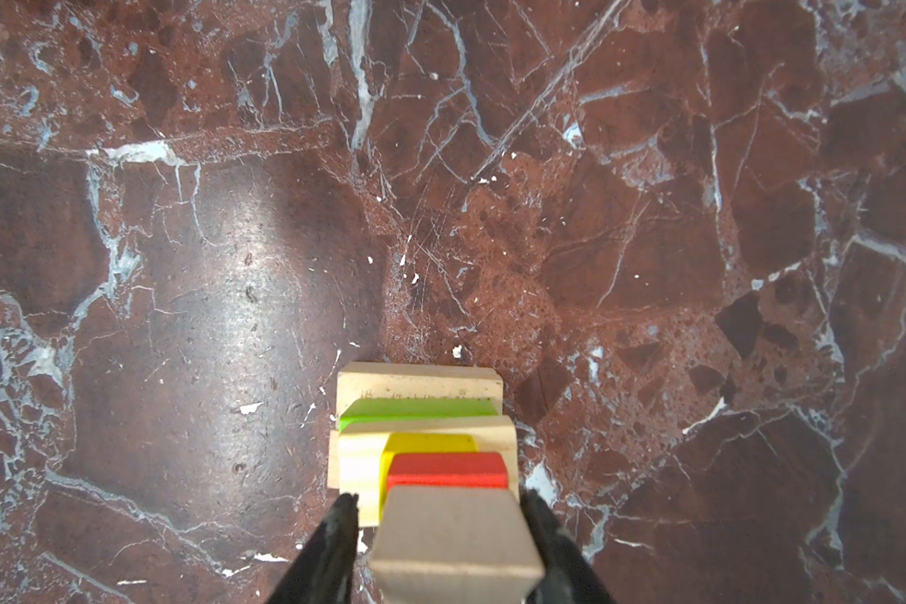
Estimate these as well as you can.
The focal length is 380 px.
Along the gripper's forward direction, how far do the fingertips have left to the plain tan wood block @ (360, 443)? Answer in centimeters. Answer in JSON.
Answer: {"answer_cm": 3.1}
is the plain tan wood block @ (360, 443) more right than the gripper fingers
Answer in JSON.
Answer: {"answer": false}
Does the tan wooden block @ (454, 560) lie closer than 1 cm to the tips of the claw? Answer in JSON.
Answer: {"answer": false}
